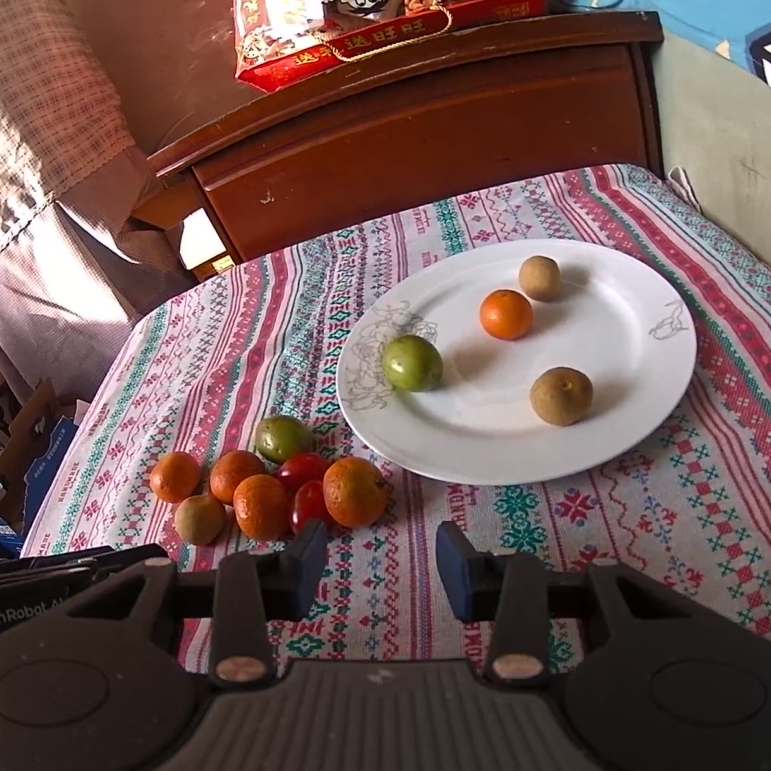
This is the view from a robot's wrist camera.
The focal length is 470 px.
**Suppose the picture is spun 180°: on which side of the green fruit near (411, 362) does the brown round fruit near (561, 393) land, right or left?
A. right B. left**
B. left

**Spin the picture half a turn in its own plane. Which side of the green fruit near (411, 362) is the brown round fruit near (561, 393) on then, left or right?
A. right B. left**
B. left

